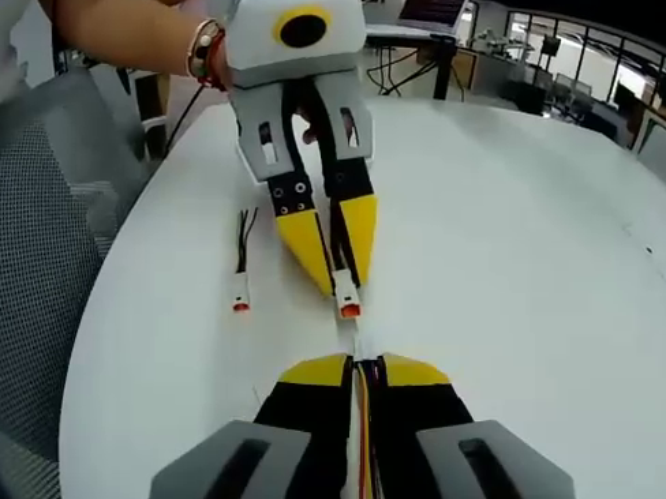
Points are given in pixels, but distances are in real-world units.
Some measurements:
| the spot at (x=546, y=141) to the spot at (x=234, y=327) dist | 24 inches |
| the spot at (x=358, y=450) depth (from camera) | 4 inches |
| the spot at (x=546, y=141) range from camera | 17 inches |
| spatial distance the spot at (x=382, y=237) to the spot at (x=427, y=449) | 7 inches |
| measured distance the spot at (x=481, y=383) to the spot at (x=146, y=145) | 56 inches |
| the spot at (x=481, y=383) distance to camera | 5 inches |
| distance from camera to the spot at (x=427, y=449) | 2 inches |
